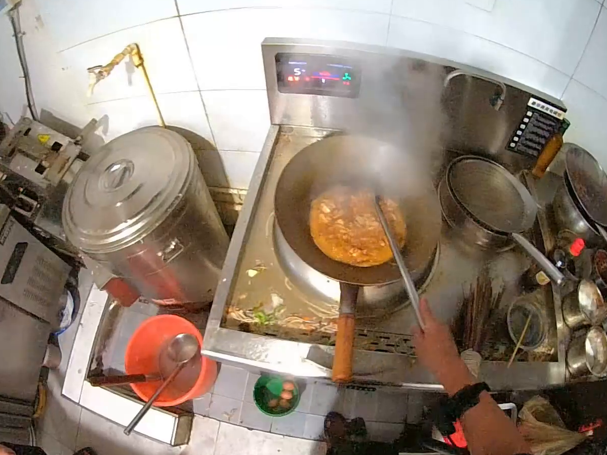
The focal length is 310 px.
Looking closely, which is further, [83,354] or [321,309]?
[83,354]

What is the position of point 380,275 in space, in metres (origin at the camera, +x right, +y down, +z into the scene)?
(0.184, 0.112, 0.725)

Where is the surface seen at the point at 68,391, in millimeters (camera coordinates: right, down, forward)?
(-1174, 775, 1051)

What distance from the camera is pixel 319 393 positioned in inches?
48.87

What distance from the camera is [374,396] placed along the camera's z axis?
123.0 cm

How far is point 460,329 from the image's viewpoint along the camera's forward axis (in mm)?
647

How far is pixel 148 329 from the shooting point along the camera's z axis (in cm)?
113.5

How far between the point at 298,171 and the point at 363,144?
15.7 centimetres

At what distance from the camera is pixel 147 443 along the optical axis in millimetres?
1102

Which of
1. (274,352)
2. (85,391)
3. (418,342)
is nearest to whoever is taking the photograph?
(418,342)

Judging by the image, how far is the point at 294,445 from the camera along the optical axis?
1126 mm

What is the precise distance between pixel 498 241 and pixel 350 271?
1.765ft

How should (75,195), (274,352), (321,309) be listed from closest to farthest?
(274,352) < (321,309) < (75,195)

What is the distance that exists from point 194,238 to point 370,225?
2.149 ft

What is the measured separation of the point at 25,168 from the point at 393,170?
1.408 metres

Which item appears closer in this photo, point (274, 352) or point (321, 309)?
point (274, 352)

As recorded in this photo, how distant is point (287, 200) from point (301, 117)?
52.8 cm

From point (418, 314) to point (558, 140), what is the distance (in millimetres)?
868

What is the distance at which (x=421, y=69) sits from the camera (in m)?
0.747

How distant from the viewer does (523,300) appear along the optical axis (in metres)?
0.696

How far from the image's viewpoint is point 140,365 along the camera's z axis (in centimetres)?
106.3

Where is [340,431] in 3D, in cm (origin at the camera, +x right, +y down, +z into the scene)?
(17.0, 89.6, 115.4)
